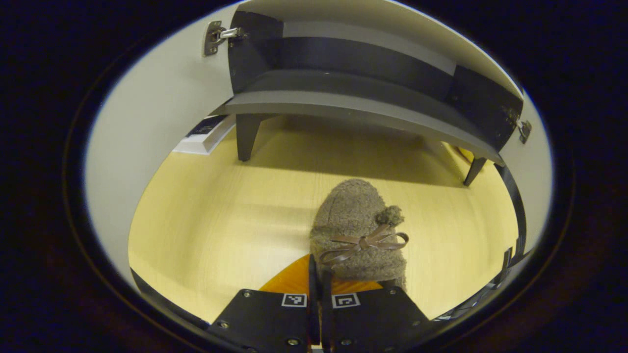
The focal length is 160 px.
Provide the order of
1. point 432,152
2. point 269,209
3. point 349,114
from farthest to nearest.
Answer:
point 432,152
point 269,209
point 349,114

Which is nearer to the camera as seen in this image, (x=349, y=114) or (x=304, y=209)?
(x=349, y=114)

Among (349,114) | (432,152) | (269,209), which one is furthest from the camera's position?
(432,152)

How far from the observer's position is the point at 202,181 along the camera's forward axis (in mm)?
215

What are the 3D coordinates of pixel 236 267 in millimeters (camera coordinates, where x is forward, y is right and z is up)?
(139, -93, -120)

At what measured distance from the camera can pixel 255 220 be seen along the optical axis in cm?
18.2

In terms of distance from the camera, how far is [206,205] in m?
0.188

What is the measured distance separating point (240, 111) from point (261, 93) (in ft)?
0.116

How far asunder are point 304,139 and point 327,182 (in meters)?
0.114

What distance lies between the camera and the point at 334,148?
275mm

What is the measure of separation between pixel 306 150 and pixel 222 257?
228 millimetres

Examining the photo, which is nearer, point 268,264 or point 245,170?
point 268,264

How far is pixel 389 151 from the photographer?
11.01 inches

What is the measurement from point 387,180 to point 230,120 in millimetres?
354

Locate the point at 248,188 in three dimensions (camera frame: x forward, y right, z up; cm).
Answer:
(21.3, -9.7, -1.7)

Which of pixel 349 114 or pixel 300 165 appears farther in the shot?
pixel 300 165

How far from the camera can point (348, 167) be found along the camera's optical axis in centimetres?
24.7

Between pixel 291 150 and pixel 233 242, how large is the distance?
19.1 centimetres

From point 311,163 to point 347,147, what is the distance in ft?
0.264

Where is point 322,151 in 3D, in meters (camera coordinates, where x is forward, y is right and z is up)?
(0.268, 0.013, 0.051)

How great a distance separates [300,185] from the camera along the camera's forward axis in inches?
8.71

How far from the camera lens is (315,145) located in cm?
27.9

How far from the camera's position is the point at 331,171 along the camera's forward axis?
0.788ft
